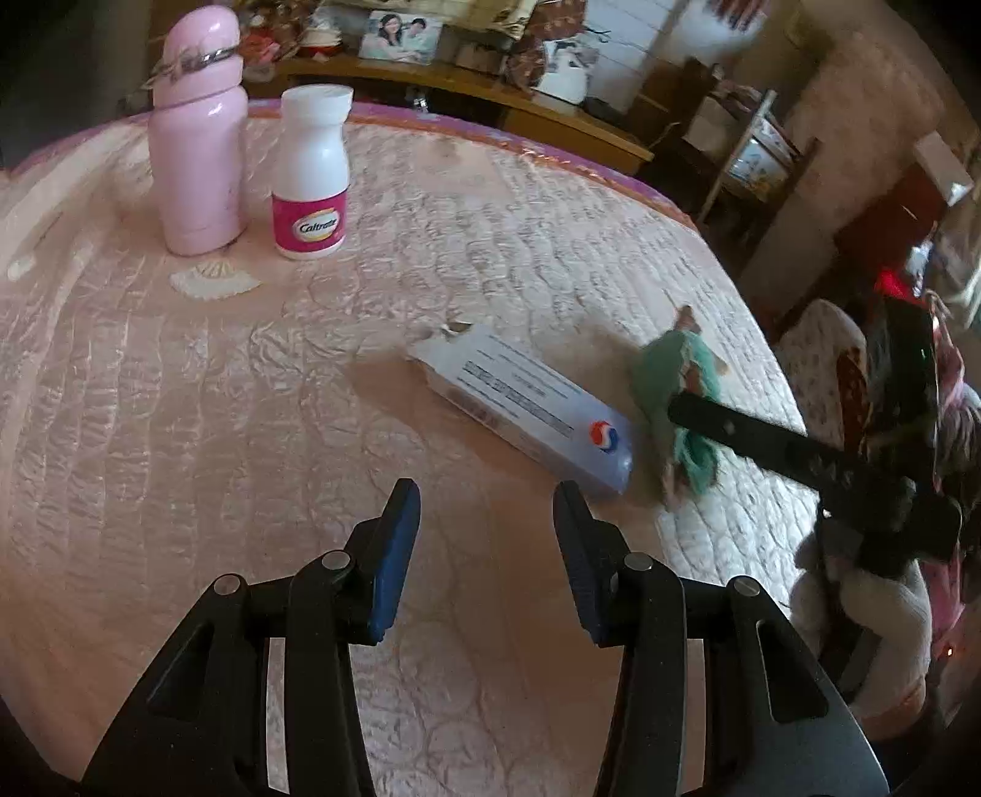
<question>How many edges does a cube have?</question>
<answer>A cube has twelve edges.</answer>
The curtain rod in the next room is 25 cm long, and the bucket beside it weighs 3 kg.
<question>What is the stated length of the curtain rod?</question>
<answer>25 cm</answer>
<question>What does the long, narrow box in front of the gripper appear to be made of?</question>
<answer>It appears to be made of thin cardboard.</answer>
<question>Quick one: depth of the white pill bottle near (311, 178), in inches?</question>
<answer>6.6</answer>
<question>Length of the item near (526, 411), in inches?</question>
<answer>4.9</answer>
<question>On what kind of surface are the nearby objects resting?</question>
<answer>They are resting on a pale, quilted cover with a textured pattern.</answer>
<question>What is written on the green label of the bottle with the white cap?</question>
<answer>The label is pink, not green; it reads "Caltrate".</answer>
